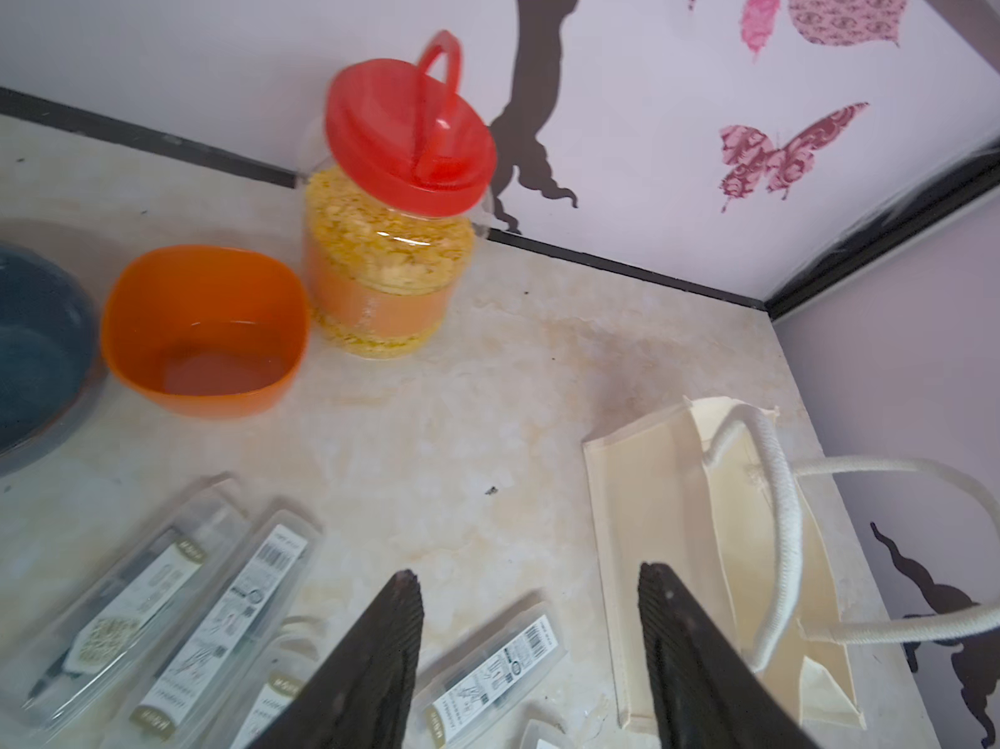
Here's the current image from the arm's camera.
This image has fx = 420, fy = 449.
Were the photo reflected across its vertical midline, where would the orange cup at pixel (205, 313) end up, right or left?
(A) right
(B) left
A
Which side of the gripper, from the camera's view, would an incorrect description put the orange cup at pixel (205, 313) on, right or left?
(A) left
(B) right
B
